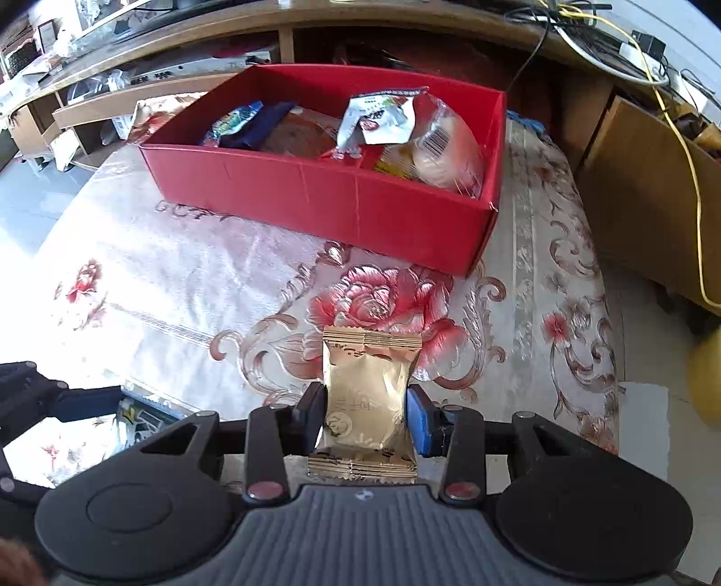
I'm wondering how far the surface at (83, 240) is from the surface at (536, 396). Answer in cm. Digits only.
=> 42.5
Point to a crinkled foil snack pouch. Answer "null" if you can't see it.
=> (367, 392)
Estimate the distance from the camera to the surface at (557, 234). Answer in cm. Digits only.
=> 24.6
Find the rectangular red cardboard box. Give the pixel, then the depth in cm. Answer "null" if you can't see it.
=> (316, 199), 20.9 cm
